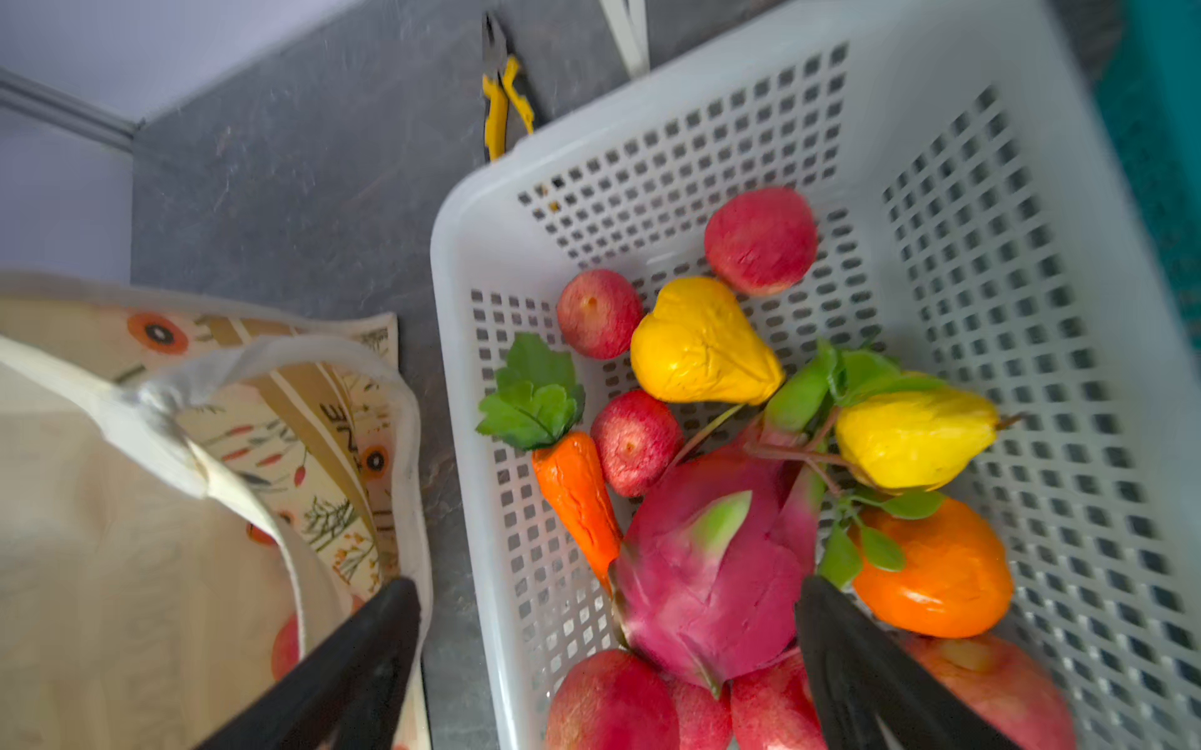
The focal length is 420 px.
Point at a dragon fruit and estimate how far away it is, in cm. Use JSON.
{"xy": [710, 569], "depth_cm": 17.4}
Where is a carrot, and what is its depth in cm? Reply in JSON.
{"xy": [573, 490], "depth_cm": 21.9}
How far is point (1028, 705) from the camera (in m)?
0.166
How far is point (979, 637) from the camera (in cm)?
19.1
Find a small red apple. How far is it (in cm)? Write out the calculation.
Location: (635, 428)
Endpoints: (602, 471), (667, 407)
Span in the image = √((667 - 602)² + (471 - 407)²) = 91 px
Actual span ≈ 5.0 cm
Distance from the camera = focal length × actual span / span in the image = 420 × 5.0 / 91 = 23.1 cm
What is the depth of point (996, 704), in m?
0.167
